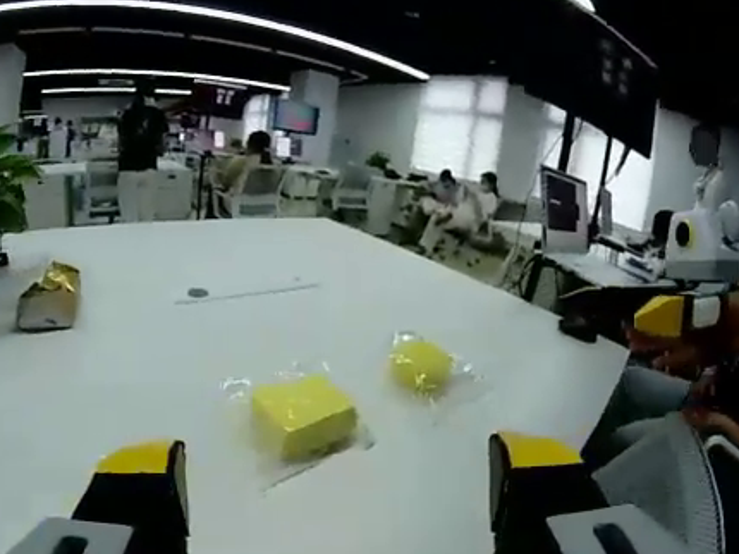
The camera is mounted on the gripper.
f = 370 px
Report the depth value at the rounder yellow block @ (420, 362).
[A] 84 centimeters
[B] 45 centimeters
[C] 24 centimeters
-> B
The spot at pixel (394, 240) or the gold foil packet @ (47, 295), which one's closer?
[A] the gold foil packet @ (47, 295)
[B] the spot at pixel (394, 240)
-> A
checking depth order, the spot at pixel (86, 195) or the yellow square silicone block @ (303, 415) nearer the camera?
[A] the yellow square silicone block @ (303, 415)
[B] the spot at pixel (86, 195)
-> A
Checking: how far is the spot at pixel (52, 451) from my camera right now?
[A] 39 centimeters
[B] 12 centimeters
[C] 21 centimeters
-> C
